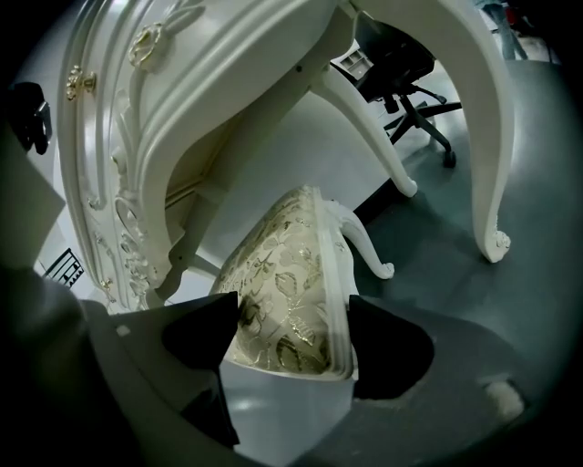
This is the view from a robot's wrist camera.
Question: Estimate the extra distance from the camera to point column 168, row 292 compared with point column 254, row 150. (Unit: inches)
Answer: 3.1

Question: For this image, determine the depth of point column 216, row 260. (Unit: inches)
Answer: 29.4

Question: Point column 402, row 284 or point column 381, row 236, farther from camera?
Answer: point column 381, row 236

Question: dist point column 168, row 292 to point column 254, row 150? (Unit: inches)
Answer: 25.2

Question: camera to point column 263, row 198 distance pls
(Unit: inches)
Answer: 21.5

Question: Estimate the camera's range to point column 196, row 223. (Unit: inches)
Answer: 18.7

